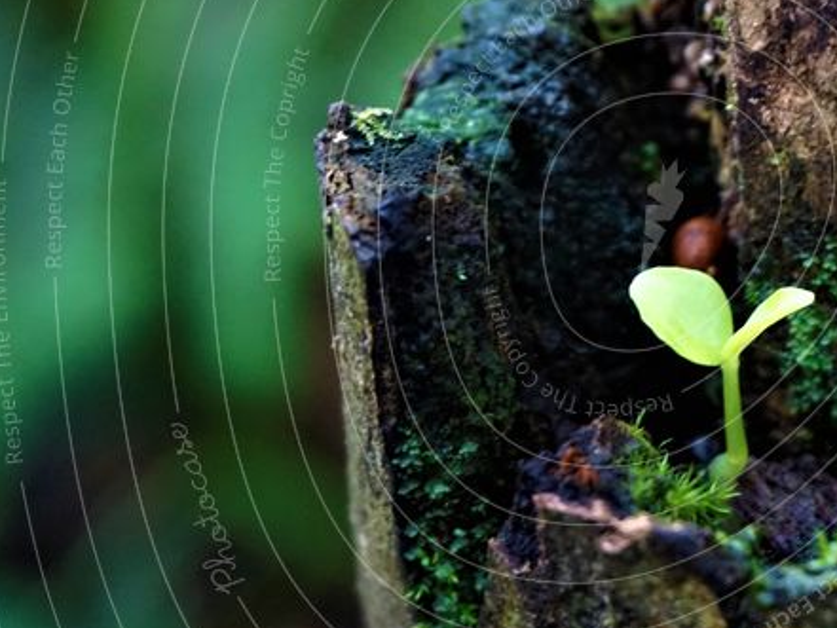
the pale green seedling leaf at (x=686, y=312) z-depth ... 194 millimeters
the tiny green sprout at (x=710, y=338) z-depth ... 195 millimeters
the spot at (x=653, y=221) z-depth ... 225 millimeters
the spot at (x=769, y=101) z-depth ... 211 millimeters
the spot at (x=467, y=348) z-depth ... 203 millimeters
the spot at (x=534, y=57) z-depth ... 221 millimeters
